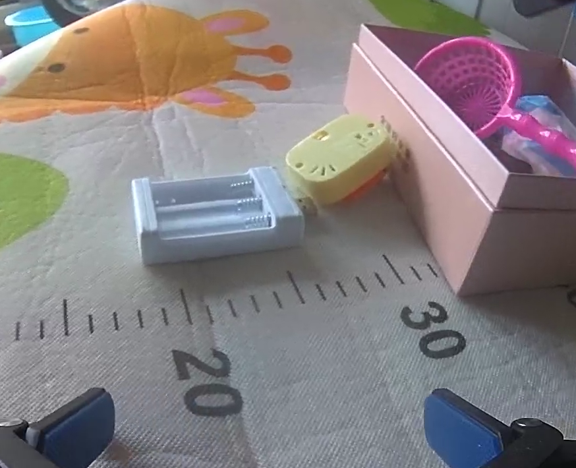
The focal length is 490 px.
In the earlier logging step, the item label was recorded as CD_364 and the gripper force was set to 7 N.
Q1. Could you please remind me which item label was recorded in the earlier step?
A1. The item label recorded earlier was CD_364.

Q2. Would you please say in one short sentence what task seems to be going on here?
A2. The gripper seems to be getting ready to pick up one of the small items lying on the surface.

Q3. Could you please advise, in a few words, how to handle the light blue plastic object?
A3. Grip its sides gently.

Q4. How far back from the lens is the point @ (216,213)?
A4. 23.1 cm.

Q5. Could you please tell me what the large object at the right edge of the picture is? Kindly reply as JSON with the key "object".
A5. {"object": "open pink box"}

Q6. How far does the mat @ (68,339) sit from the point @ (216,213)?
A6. 9.0 cm.

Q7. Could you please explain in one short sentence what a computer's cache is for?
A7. A cache keeps frequently used data close at hand so the computer can reach it faster.

